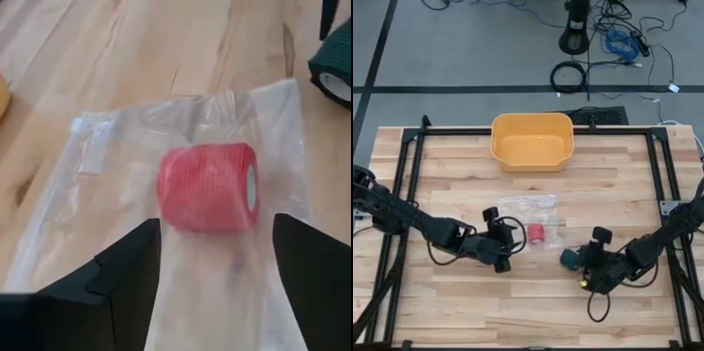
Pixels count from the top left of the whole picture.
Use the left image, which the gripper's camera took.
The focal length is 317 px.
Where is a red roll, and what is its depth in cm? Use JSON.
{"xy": [207, 185], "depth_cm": 18.5}
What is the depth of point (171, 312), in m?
0.198
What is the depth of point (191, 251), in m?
0.215
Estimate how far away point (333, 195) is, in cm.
21.3
